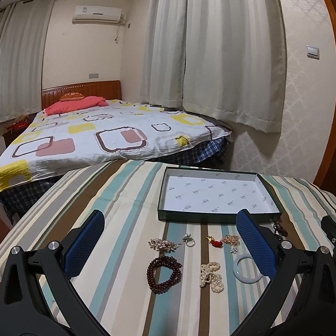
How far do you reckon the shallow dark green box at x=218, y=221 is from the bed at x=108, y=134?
68.2 cm
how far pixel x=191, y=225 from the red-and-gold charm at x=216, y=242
7.2 cm
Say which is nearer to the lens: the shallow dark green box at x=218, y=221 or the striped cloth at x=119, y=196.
The shallow dark green box
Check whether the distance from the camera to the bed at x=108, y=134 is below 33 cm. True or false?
False
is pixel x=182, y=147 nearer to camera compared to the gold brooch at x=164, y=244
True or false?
False
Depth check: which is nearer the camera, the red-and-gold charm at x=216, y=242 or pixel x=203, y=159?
The red-and-gold charm at x=216, y=242
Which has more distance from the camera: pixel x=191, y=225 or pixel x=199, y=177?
Pixel x=199, y=177
